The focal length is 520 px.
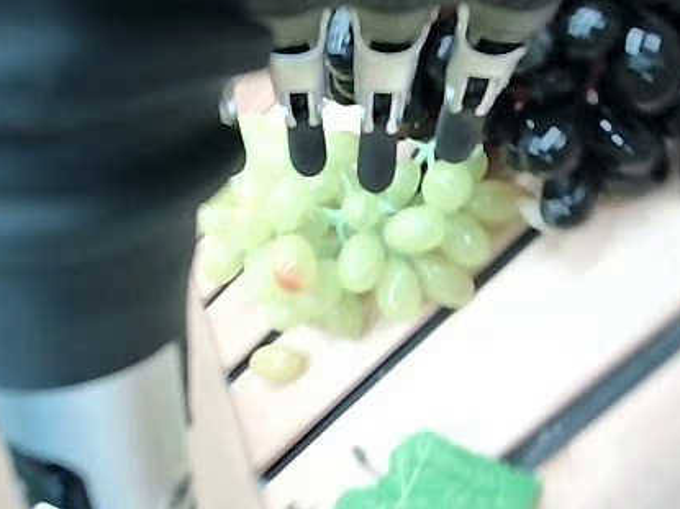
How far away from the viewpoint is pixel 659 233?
0.190 m

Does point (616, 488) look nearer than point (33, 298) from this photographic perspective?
No

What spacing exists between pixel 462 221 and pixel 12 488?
17.8 cm

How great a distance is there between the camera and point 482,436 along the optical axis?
0.632 feet

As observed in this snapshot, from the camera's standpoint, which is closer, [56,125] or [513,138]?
[56,125]

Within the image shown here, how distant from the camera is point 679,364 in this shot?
0.172 m

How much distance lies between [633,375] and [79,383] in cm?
17.4

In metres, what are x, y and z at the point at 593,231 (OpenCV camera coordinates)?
(0.095, -0.008, 0.201)

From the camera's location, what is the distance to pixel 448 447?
7.55 inches

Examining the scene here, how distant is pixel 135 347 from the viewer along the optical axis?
0.216 feet

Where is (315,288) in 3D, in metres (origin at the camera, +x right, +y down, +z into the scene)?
(-0.011, 0.016, 0.231)

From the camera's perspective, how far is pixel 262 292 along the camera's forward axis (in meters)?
0.239

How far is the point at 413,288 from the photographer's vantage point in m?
0.218

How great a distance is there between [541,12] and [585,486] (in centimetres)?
14.5

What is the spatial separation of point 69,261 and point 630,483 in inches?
6.92

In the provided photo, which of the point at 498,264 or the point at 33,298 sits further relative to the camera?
the point at 498,264

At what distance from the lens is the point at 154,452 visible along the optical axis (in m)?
0.075
